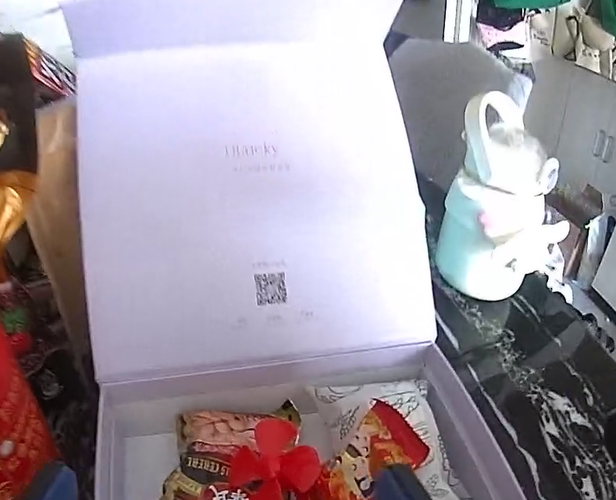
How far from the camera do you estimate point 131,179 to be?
278 mm

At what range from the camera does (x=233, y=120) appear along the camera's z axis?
0.30 metres

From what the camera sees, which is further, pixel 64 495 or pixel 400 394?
pixel 400 394

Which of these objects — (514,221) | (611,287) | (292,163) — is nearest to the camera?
(292,163)

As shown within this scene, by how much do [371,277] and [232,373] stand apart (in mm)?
108

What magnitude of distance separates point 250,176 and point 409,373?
170 millimetres

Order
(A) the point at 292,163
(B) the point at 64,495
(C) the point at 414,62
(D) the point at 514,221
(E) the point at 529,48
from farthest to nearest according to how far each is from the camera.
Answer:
(E) the point at 529,48
(C) the point at 414,62
(D) the point at 514,221
(A) the point at 292,163
(B) the point at 64,495

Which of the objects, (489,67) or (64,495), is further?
(489,67)

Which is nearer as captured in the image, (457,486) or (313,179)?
(457,486)

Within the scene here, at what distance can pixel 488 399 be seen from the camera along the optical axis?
0.35m

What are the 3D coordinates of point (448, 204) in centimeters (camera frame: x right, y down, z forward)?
(13.5, -4.6, 44.6)

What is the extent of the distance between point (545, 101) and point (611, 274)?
938 mm

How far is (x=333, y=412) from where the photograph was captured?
0.28m

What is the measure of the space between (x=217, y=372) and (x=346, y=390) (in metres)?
0.08

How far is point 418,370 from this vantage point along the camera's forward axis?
0.32m

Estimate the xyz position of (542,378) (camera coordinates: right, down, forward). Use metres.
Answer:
(0.209, 0.102, 0.375)

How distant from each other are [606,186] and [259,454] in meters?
2.28

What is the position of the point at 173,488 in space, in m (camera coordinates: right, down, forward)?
(-0.069, 0.126, 0.224)

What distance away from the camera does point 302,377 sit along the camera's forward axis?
11.81 inches

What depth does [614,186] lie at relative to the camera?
1894 mm

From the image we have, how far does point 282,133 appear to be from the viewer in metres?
0.31

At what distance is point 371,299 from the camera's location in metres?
0.31

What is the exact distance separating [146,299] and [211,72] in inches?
6.10
